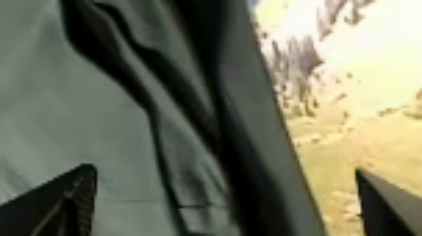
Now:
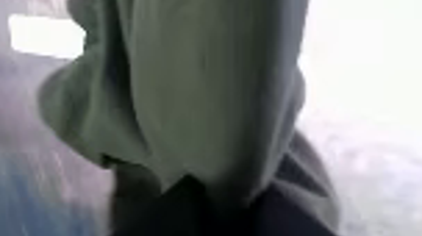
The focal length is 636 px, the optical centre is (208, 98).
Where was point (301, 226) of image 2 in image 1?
on the gripper
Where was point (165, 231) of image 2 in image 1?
on the gripper
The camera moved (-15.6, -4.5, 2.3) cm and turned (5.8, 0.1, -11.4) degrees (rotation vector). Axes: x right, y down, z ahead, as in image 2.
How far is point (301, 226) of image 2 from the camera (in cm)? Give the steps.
In image 1: it moves with the camera, so can't triangulate
Depth by eye: about 12.5 cm
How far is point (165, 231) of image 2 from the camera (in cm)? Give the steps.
In image 1: it moves with the camera, so can't triangulate
Depth by eye: about 12.1 cm
